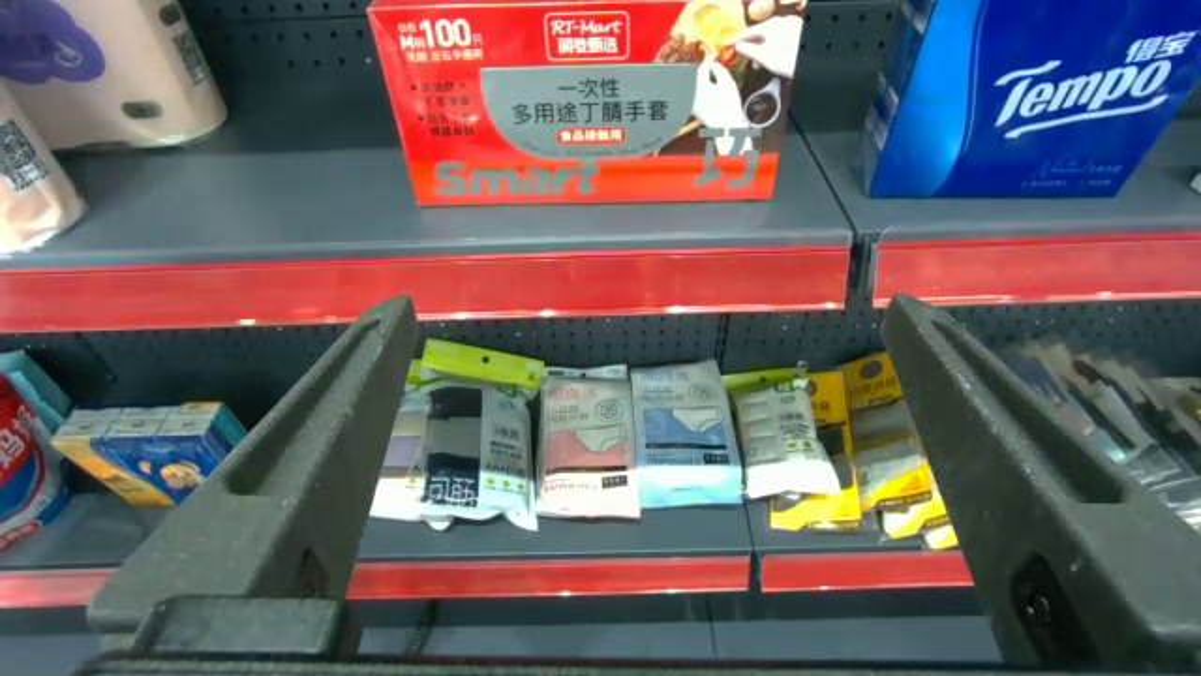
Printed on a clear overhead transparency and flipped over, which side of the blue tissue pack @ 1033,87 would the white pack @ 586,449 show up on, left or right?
right

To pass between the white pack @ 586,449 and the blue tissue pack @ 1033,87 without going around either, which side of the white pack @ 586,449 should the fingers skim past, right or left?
right

